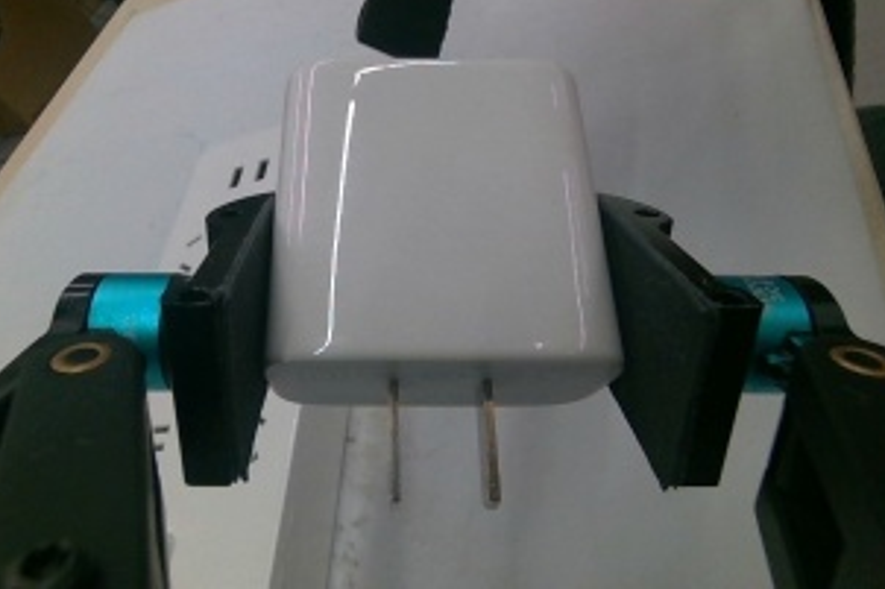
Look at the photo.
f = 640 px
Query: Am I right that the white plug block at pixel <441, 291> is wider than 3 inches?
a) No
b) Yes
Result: a)
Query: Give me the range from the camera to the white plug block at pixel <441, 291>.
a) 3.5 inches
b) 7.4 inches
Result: a)
